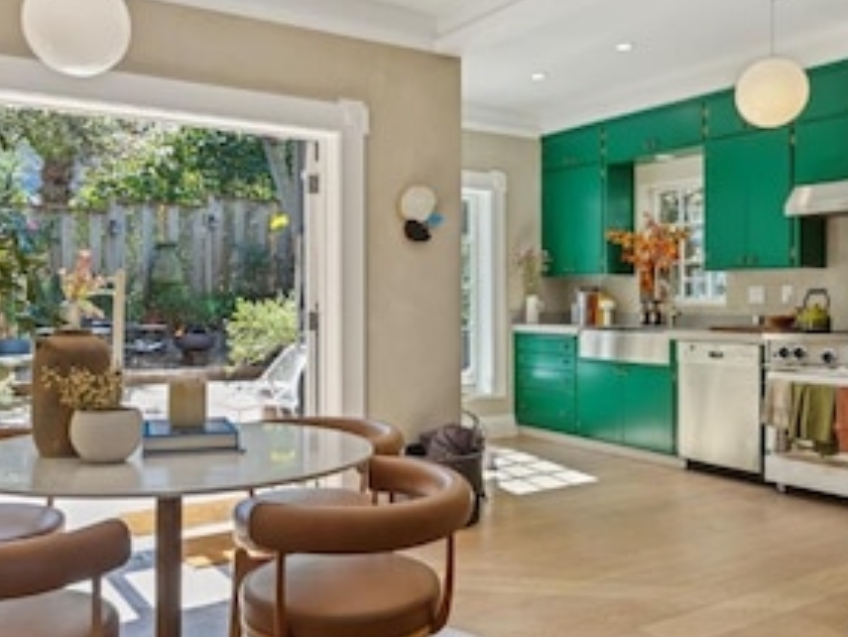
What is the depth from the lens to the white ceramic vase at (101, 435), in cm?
204.1
